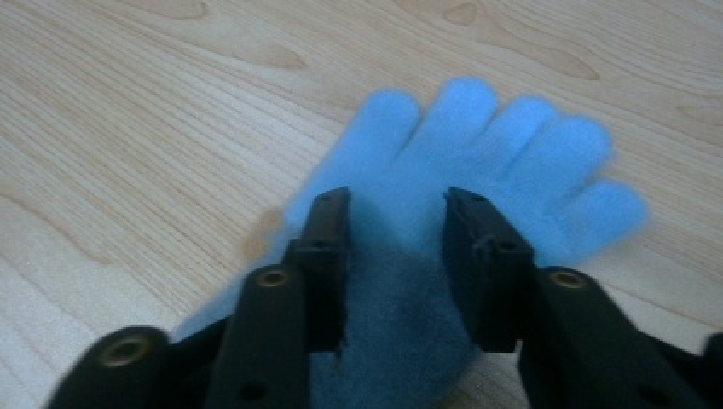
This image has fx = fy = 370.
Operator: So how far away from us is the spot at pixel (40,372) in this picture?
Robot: 4.0 in
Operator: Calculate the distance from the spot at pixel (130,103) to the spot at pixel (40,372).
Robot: 3.5 in
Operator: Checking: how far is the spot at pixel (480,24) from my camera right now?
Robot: 5.8 in
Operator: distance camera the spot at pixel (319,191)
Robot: 4.0 in
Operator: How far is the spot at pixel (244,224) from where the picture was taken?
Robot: 4.6 in
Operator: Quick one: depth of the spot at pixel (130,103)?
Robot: 5.3 in
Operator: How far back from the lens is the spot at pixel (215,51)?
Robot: 5.7 in
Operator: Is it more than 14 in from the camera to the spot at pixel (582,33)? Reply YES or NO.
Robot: NO
